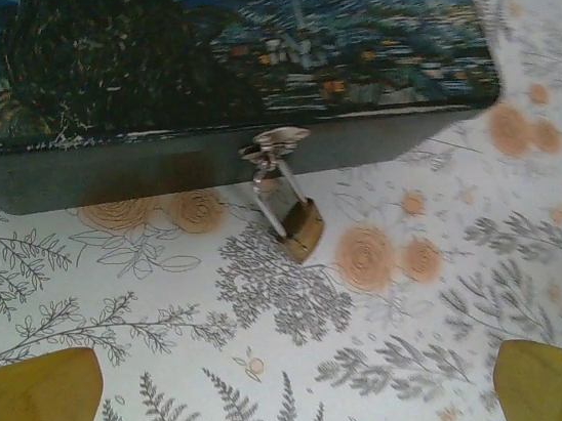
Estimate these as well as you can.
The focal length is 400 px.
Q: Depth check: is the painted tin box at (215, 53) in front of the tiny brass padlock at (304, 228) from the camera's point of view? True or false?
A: True
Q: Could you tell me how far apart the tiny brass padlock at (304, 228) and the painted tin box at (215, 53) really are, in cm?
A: About 9.9 cm
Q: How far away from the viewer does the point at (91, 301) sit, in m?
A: About 0.195 m
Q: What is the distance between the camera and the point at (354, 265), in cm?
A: About 24.3 cm
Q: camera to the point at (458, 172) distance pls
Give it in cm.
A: About 28.7 cm
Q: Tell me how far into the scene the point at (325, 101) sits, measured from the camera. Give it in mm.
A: About 161 mm
